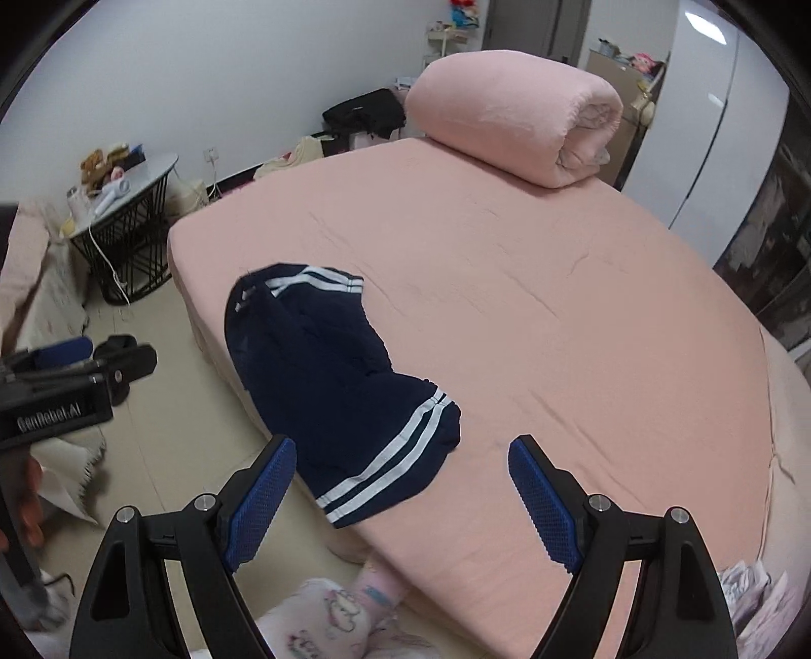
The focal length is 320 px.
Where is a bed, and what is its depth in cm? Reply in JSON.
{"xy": [558, 304], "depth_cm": 42.6}
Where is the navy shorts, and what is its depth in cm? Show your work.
Position in the image: (335, 386)
Opposite edges: (266, 427), (386, 348)
Size in the image = √((386 − 266)² + (427 − 348)²) = 144 px
True size ≈ 16.6 cm
Distance from the camera = focal length × true size ÷ size in the image = 320 × 16.6 ÷ 144 = 36.9 cm
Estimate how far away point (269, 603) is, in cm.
51.2
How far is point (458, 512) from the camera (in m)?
0.28
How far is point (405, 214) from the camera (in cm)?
52.9
